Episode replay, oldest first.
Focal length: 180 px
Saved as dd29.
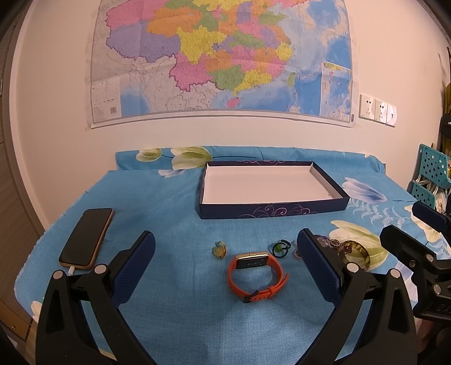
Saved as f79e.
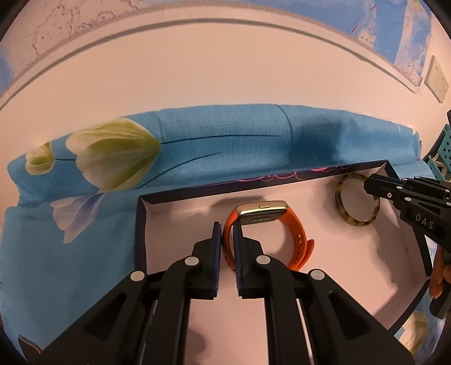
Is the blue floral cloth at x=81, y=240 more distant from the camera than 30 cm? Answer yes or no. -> No.
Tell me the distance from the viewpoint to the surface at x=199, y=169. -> Roughly 20 cm.
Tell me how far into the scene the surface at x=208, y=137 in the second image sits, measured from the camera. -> About 18 cm from the camera.
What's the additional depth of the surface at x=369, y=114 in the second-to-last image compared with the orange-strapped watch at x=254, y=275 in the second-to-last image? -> I'd say 26 cm.
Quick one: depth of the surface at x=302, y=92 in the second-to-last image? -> The surface at x=302, y=92 in the second-to-last image sits about 44 cm away.
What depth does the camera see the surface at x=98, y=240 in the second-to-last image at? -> Roughly 22 cm.
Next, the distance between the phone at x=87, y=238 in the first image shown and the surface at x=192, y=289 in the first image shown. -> About 20 cm.
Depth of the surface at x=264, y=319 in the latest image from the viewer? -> Roughly 10 cm.
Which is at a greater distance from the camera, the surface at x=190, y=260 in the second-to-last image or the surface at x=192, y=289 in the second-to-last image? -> The surface at x=190, y=260 in the second-to-last image is deeper.
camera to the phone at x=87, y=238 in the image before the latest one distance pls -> Depth: 22 cm.
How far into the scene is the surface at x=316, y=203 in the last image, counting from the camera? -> Depth: 16 cm.
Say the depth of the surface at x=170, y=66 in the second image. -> The depth is 13 cm.
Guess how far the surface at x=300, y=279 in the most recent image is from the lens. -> I'd say 7 cm.
